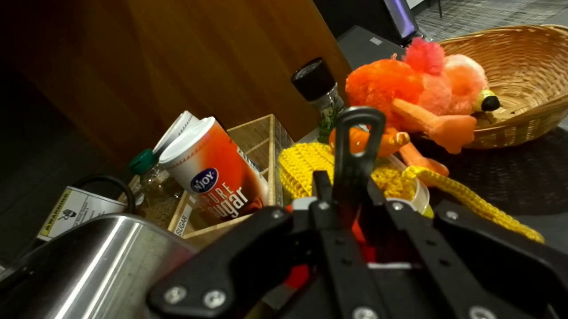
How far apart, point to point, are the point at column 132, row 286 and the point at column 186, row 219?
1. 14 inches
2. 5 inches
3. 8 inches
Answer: 3.
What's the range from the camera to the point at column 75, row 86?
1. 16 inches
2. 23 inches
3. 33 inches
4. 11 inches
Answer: 2.
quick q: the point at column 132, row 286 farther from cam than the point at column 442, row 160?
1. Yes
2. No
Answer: 2.
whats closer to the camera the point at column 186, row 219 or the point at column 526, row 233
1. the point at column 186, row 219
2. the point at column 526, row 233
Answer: 2.
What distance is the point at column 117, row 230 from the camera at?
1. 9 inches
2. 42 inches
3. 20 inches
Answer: 1.
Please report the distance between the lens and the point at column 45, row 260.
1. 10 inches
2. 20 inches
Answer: 1.
